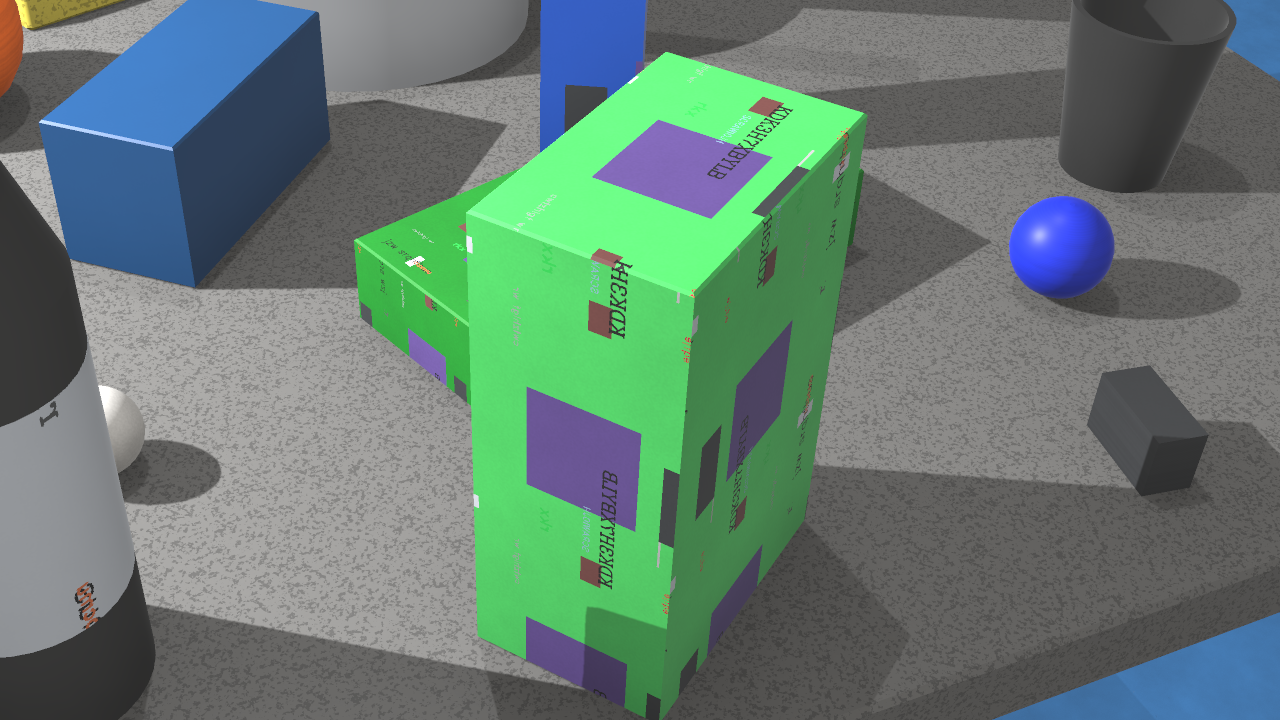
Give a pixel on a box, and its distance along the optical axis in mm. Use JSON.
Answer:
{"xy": [652, 370], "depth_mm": 373}

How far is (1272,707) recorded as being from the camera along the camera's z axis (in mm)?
1368

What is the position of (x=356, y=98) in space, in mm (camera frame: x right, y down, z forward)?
(-129, -119, 718)

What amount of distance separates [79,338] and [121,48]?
40.6cm

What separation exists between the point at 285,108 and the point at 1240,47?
2.038m

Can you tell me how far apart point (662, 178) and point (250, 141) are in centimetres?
27.8

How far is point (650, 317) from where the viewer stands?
0.364 meters

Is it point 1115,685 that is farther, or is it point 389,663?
point 1115,685

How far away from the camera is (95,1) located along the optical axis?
76.9cm

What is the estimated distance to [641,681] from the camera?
1.448ft

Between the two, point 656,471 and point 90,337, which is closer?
point 656,471

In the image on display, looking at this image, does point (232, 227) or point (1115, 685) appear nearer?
point (232, 227)

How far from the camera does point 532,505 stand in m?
0.424

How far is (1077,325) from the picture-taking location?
0.608 meters

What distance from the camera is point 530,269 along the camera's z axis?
14.78 inches

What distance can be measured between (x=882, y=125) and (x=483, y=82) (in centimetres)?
18.6

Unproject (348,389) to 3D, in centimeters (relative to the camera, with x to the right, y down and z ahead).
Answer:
(-10.3, 1.0, 55.8)

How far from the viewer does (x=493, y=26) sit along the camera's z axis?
2.433ft

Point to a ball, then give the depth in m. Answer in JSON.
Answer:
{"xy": [1061, 247], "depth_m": 0.594}
